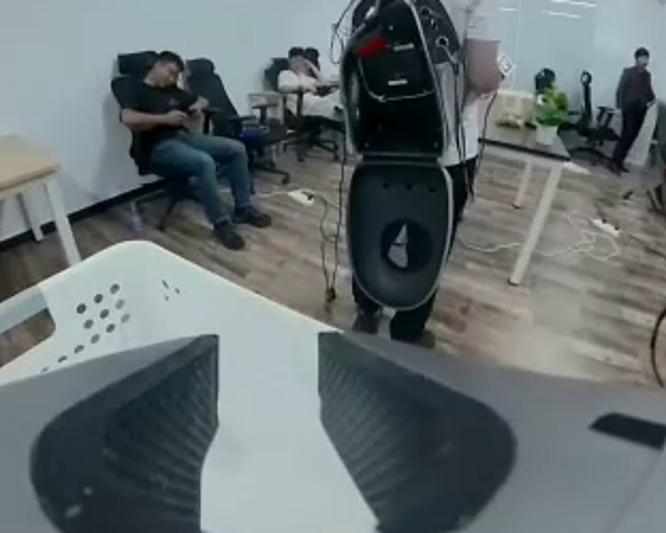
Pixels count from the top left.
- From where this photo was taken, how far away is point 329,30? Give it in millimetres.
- The camera is 3521 millimetres from point 329,30.
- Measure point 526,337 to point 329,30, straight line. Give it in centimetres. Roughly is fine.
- ~404 centimetres
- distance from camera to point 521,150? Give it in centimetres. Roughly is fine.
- Close to 142 centimetres.
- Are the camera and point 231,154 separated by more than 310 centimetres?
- No
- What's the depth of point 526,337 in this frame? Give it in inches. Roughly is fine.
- Roughly 60 inches.
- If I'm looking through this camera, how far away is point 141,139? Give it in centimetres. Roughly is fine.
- Depth: 168 centimetres.
